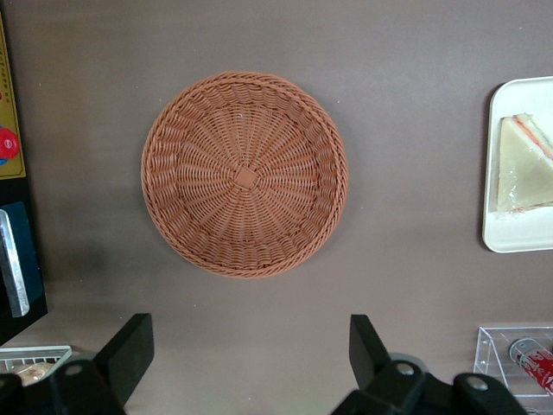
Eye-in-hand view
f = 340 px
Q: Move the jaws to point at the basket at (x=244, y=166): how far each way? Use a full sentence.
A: Relative to where the gripper currently aims, the basket at (x=244, y=166) lies 37 mm to the left and 63 mm up.
